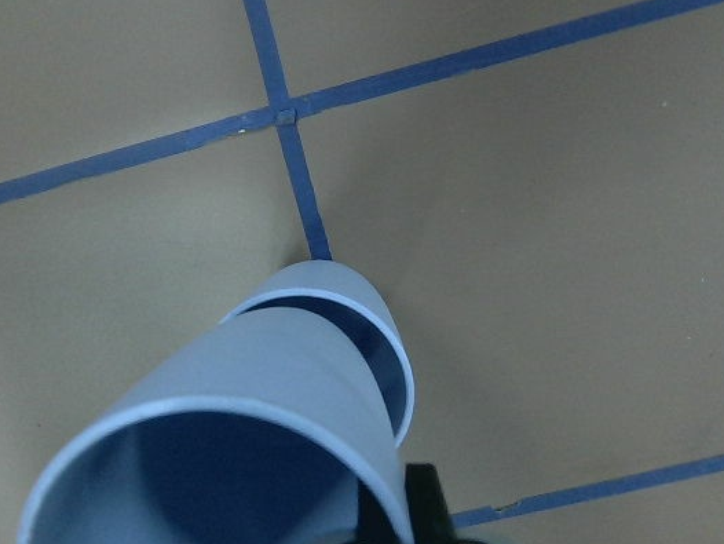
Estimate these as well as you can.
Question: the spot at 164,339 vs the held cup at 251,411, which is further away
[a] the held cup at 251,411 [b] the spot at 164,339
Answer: b

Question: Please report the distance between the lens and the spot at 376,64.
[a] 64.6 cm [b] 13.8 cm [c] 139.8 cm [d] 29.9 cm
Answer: d

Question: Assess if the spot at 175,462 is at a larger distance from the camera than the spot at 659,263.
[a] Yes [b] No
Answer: b

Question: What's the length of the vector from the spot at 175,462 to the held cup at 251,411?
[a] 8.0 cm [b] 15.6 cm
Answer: a

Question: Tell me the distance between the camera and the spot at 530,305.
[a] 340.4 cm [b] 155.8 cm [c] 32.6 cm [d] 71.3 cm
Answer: c

